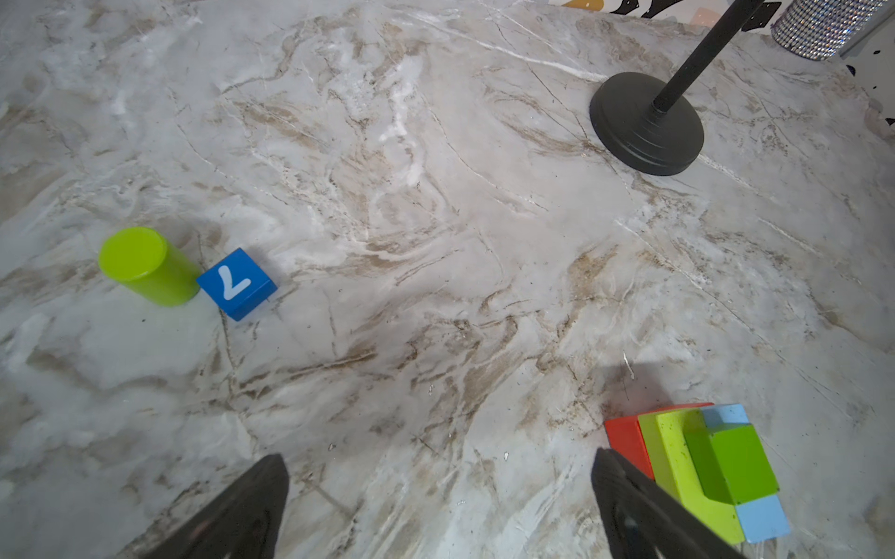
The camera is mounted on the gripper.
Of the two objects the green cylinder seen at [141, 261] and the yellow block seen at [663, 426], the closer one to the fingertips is the yellow block.
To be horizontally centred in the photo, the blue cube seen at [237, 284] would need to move right.
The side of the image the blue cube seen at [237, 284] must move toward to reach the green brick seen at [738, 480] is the right.
